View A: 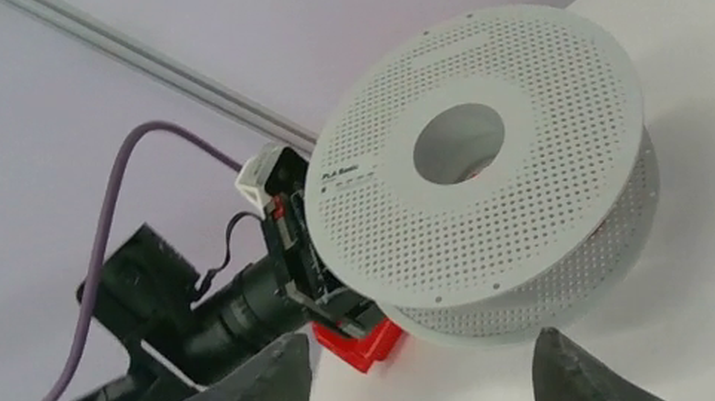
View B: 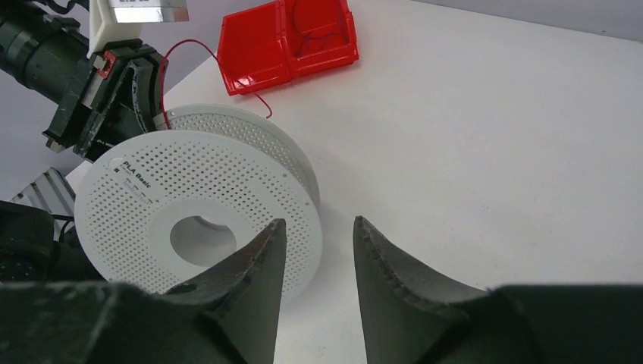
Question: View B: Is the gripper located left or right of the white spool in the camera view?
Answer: right

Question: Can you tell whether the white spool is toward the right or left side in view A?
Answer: right

